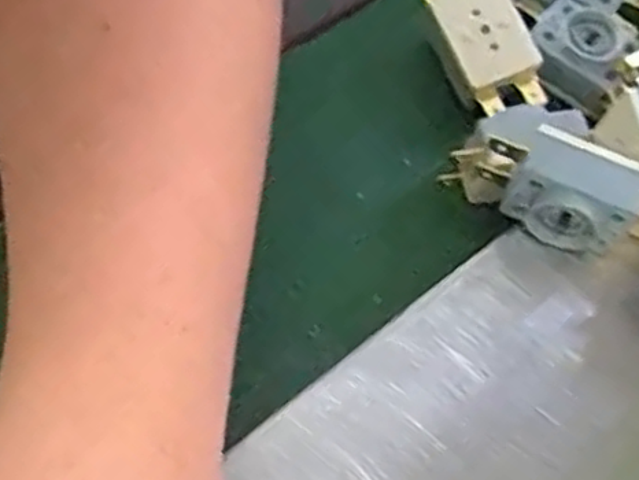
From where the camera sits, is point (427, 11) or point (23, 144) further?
point (427, 11)

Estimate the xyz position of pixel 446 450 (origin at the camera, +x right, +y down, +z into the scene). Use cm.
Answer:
(3.5, 5.7, 23.4)

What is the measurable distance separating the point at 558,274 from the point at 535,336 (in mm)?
21

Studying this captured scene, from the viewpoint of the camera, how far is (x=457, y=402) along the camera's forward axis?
0.786 feet

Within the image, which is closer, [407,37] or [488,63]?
[488,63]

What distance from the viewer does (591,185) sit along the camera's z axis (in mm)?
245

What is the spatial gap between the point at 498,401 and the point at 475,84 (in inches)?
4.25

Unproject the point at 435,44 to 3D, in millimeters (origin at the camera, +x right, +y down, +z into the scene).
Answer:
(40, -66, 307)

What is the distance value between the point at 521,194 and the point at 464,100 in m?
0.060

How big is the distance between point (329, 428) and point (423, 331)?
39 millimetres

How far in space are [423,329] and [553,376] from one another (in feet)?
0.132

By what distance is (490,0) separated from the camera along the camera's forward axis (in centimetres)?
29.8

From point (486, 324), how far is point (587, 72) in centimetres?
10.4

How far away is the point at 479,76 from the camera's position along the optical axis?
0.949 feet

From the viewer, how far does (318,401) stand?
0.237 meters

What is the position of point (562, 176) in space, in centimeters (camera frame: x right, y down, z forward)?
(6.8, -1.8, 24.6)

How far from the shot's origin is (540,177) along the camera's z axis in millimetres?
247

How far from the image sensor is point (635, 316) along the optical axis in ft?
0.856

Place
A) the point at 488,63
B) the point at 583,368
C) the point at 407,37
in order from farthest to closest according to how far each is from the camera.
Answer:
the point at 407,37 > the point at 488,63 > the point at 583,368

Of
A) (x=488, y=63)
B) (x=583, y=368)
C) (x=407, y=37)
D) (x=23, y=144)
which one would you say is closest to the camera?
(x=23, y=144)

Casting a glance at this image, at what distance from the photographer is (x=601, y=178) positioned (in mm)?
245

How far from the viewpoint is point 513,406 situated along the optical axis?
24.1 centimetres
